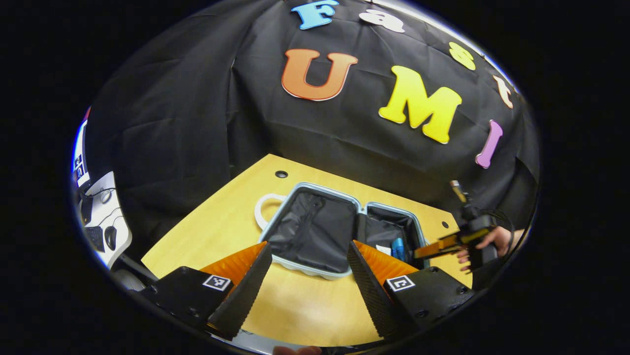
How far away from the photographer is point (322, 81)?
0.510m

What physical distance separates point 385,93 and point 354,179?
1.486 ft

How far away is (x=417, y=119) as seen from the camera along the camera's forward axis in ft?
1.589

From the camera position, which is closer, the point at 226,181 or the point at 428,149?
the point at 428,149

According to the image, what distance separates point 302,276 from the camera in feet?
0.953

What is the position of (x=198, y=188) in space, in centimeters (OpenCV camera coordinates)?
(-59.1, 5.5, 63.3)

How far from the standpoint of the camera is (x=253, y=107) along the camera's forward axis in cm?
61.2

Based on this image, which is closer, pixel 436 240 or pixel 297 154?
pixel 436 240

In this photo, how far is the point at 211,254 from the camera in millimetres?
265

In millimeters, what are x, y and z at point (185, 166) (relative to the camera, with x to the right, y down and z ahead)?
(-586, -65, 528)

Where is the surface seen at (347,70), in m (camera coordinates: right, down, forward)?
(0.130, -0.484, 0.461)

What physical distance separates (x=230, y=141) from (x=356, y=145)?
0.611m

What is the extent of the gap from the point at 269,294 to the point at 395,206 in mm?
596

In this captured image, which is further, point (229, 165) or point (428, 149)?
point (229, 165)

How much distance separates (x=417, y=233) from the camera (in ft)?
1.318

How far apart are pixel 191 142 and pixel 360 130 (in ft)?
2.372

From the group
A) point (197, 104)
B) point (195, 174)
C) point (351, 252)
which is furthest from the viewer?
point (195, 174)

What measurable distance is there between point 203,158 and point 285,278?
0.660 m

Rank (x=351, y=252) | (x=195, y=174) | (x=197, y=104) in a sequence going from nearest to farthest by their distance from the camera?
(x=351, y=252) < (x=197, y=104) < (x=195, y=174)

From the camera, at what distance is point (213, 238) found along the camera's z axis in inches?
11.94

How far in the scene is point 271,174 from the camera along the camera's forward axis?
60.5cm

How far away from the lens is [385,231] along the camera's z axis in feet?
1.499

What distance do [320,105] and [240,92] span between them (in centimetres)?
38.3
